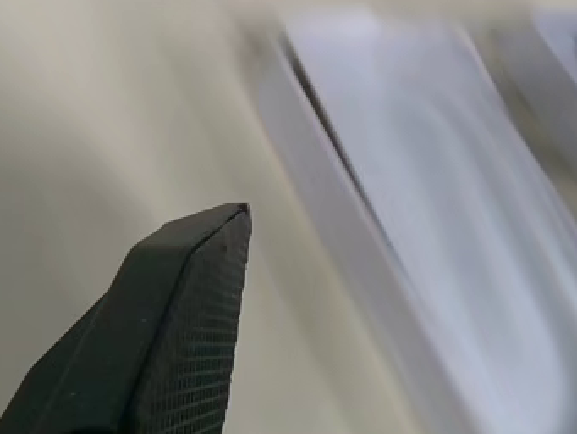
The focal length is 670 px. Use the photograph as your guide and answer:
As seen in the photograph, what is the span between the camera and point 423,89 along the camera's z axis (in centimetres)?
24.5

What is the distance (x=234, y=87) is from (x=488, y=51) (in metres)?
0.145

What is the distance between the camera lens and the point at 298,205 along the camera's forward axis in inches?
7.57

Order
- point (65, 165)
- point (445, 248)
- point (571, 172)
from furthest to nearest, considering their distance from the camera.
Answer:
point (571, 172), point (445, 248), point (65, 165)

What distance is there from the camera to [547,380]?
208mm

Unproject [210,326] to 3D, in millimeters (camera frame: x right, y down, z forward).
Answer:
(-9, 13, 83)

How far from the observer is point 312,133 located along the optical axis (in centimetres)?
20.6

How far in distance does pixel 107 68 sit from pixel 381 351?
4.20 inches

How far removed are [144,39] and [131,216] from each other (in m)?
0.059

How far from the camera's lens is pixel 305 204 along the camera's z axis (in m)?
0.194

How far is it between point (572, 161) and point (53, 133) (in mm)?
215

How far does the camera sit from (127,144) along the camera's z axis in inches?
6.88

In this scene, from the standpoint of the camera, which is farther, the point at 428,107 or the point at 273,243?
the point at 428,107

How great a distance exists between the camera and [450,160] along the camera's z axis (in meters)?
0.233

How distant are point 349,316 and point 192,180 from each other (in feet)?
0.183

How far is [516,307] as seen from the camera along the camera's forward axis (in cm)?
21.7

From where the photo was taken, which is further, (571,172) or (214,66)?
(571,172)

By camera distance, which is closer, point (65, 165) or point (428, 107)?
point (65, 165)

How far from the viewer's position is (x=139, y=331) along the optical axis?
6.9cm

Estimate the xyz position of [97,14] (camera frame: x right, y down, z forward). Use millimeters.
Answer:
(-54, -57, 191)

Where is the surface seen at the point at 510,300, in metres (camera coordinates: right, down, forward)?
(0.074, 0.028, 0.216)

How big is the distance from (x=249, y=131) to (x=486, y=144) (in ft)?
0.325

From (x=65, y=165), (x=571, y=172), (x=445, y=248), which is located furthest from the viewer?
(x=571, y=172)
